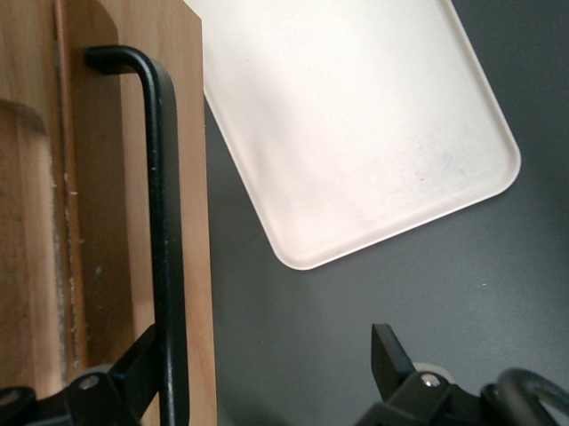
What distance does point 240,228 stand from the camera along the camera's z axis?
16.48 inches

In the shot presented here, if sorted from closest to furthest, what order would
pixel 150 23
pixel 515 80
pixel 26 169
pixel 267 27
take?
1. pixel 26 169
2. pixel 150 23
3. pixel 515 80
4. pixel 267 27

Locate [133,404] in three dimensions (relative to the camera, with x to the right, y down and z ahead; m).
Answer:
(-0.050, 0.062, 0.110)

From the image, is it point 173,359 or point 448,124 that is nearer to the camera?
point 173,359

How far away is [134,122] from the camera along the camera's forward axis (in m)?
0.165

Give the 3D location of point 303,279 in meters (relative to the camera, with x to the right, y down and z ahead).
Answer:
(0.018, 0.078, 0.406)

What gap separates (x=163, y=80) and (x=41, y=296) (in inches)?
3.61

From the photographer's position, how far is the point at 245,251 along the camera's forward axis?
1.375 feet

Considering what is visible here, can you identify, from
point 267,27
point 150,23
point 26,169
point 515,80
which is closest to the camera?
point 26,169

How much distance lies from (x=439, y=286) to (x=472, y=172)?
0.127 meters

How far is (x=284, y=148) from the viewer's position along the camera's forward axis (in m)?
0.397

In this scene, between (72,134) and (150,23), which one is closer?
(72,134)

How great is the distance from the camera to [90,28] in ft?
0.456

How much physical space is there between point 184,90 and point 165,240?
11.5cm

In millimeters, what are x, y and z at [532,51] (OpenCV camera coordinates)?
(241, -161, 335)

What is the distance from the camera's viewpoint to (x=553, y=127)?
336 millimetres

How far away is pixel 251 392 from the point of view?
1.419 feet

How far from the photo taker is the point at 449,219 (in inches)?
14.36

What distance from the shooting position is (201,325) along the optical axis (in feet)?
0.672

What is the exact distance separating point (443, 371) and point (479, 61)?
0.334 m

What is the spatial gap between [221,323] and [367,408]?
203mm

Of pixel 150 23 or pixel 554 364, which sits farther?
pixel 554 364

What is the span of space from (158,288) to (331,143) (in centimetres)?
29.5
